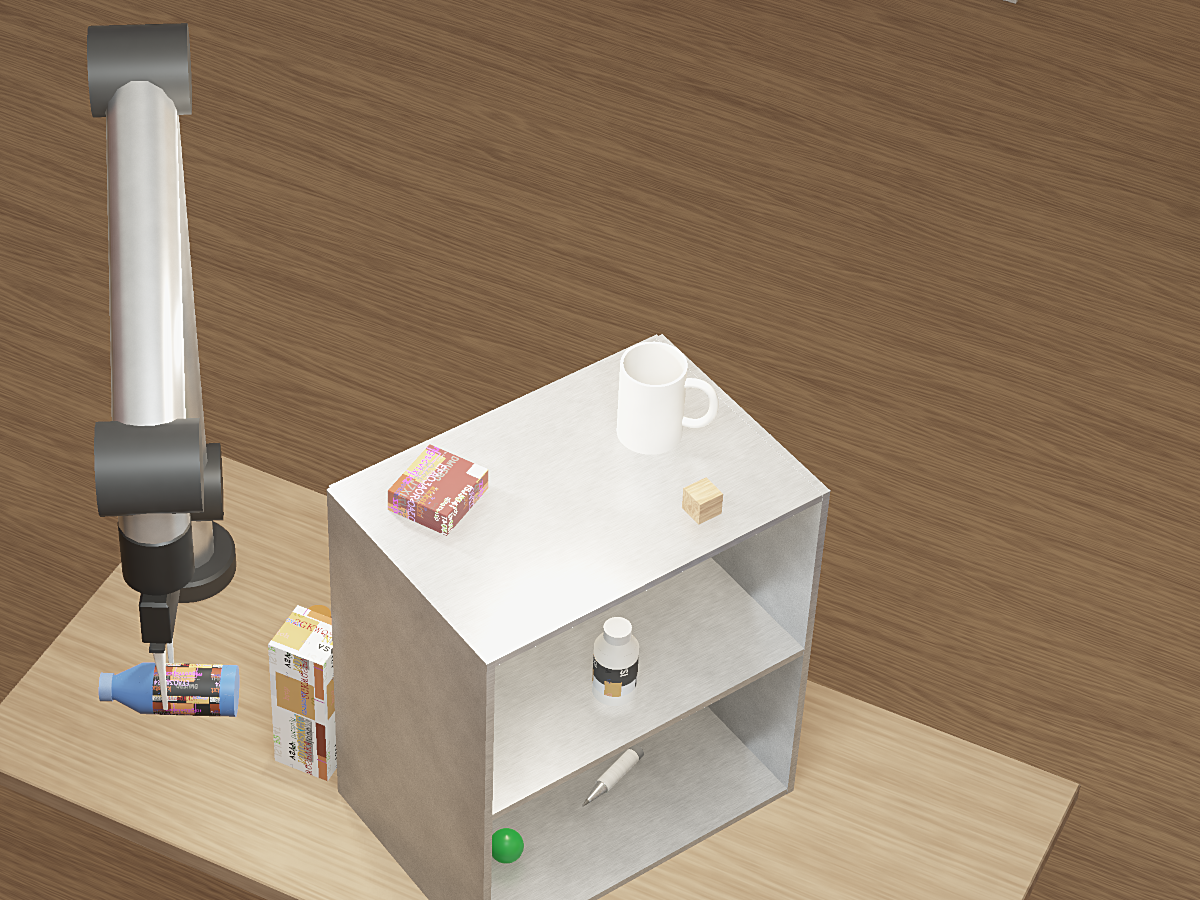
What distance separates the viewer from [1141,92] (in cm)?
568.4

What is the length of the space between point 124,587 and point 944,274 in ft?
6.478

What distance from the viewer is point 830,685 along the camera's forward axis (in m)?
4.605

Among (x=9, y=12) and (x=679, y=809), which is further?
(x=9, y=12)

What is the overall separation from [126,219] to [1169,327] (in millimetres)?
2573

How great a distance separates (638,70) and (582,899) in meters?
2.537

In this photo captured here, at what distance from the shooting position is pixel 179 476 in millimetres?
2981

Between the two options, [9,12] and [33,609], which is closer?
[33,609]

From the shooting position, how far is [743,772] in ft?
11.763

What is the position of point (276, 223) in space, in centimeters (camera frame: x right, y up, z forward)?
(-55.8, 39.1, 532.8)

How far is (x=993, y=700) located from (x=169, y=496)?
6.304 ft

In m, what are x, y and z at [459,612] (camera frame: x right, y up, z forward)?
(-0.141, -0.163, 3.097)

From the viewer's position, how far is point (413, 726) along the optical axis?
3.278 meters

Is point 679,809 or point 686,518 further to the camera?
point 679,809

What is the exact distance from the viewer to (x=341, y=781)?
11.589 ft

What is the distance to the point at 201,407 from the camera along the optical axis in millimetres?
3579

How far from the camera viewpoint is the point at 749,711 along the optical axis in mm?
3572
